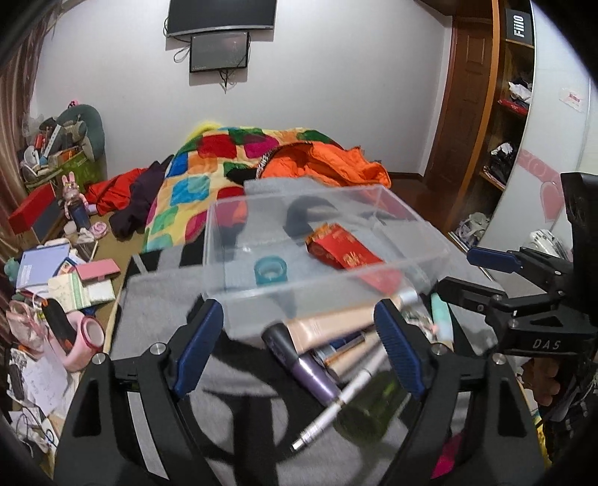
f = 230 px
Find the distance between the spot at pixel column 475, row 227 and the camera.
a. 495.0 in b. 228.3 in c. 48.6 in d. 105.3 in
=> c. 48.6 in
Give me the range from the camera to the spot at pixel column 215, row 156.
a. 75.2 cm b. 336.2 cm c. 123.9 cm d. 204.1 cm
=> a. 75.2 cm
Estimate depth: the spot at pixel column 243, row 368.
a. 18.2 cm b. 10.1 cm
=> a. 18.2 cm
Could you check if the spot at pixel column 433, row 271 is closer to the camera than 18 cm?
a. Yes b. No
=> b. No
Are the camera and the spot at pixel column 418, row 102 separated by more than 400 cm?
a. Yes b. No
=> b. No
